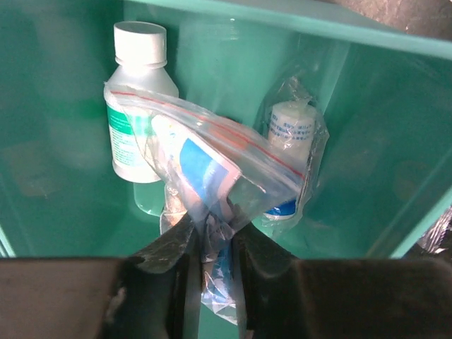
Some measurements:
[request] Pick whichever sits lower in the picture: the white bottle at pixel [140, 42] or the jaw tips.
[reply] the jaw tips
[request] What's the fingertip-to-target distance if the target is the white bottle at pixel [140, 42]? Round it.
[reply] 4 in
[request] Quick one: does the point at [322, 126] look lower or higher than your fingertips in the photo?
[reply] higher
